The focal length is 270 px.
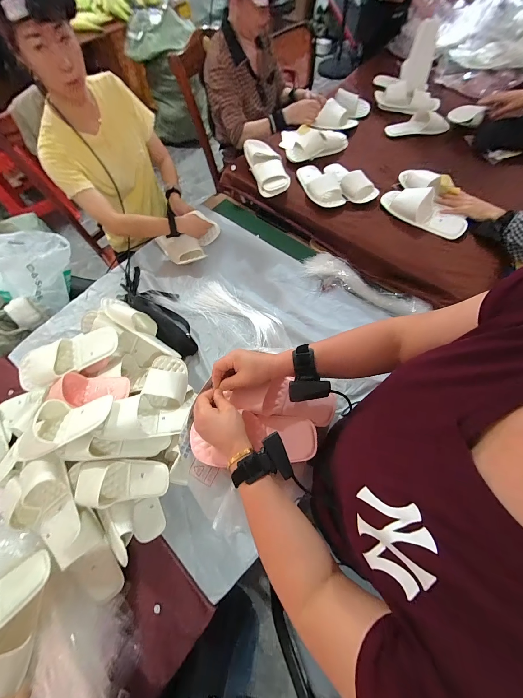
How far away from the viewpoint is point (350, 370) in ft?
1.49

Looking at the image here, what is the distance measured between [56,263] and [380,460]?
4.408ft

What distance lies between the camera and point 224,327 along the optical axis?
86.0 cm

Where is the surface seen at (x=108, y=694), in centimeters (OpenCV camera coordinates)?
(-28.0, 63.4, 46.5)

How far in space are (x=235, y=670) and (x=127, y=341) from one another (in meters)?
1.05

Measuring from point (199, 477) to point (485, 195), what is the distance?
4.357 ft

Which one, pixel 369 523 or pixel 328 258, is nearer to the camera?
pixel 369 523

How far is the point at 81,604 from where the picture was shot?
0.54 meters

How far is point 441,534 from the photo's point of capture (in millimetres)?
180

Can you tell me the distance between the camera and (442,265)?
804mm

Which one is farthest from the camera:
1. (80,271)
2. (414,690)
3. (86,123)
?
(80,271)

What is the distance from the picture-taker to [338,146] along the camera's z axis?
105.7 cm

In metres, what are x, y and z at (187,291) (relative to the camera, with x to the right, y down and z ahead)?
(-0.258, -0.194, 0.932)

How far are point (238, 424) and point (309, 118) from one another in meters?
1.33

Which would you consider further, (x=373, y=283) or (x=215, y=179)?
(x=215, y=179)

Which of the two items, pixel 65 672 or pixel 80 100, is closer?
pixel 65 672

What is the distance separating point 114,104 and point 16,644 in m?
1.41

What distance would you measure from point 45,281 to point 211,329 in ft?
2.54

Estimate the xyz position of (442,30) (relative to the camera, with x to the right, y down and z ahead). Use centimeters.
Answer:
(86.0, -150.4, 132.3)

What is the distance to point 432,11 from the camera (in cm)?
141.1

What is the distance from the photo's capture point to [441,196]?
2.859 ft

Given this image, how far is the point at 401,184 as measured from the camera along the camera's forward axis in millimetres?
949

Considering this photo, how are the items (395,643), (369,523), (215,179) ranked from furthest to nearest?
(215,179), (369,523), (395,643)
